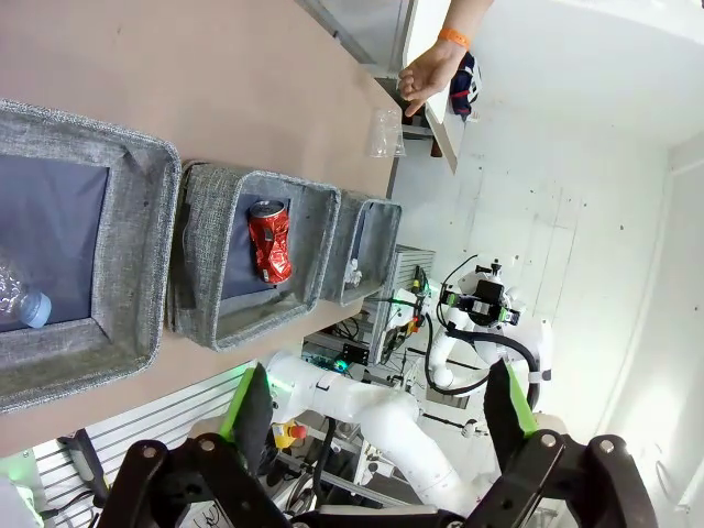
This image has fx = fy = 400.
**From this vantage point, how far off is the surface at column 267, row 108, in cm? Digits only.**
54.4

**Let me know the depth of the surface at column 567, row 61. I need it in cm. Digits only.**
209.1

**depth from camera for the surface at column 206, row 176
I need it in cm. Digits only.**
41.6

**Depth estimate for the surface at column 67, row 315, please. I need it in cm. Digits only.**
32.1

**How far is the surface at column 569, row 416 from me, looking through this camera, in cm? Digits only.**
324.8

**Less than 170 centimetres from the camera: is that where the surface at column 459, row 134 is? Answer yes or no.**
no

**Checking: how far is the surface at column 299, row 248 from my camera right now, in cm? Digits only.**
69.3

